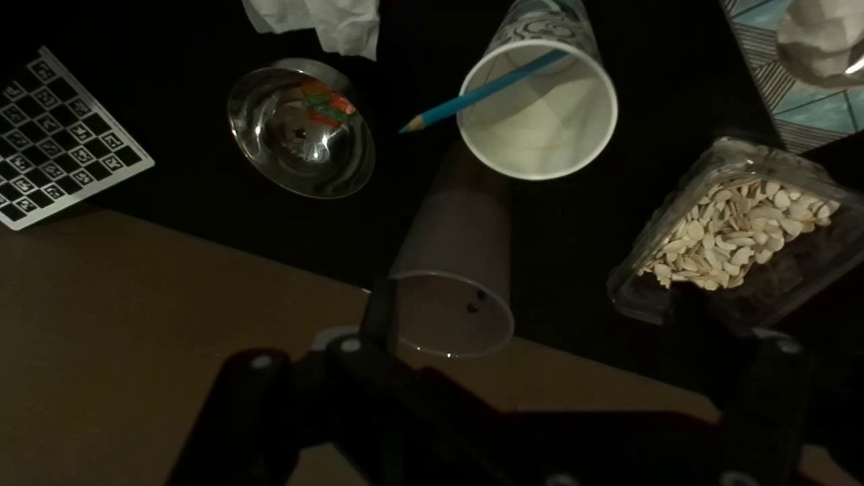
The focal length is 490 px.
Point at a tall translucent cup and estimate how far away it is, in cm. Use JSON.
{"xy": [466, 250], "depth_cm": 32.2}
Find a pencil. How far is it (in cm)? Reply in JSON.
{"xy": [482, 92], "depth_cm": 27.9}
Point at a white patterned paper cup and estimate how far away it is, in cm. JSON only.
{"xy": [560, 138], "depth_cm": 31.6}
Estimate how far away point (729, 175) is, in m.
0.372
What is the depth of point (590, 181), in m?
0.442
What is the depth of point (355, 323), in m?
0.599
